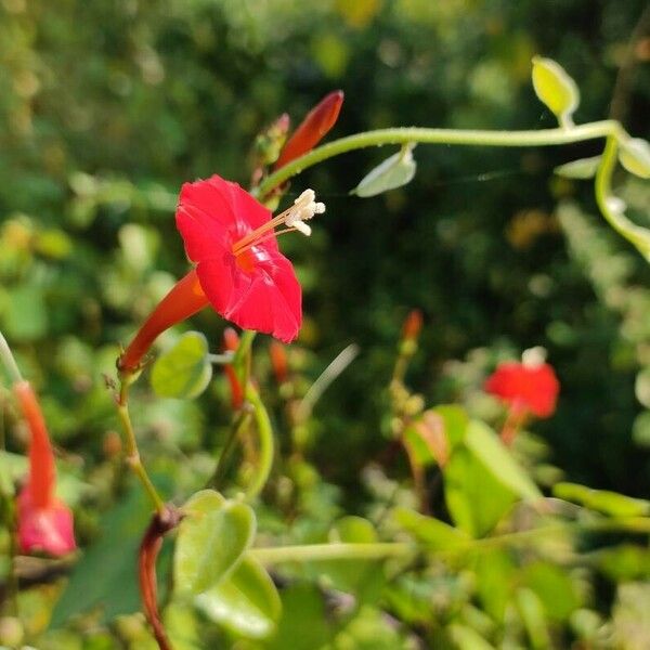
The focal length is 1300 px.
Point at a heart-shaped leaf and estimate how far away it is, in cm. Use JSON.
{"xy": [210, 541], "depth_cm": 21.8}
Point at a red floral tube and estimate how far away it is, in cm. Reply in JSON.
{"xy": [165, 319], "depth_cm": 21.8}
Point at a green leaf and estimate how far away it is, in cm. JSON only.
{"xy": [111, 566], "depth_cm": 26.4}
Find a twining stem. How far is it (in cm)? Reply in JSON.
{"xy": [441, 139], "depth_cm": 22.3}
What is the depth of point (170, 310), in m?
0.219
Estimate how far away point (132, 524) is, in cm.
28.0
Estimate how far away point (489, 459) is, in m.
0.286
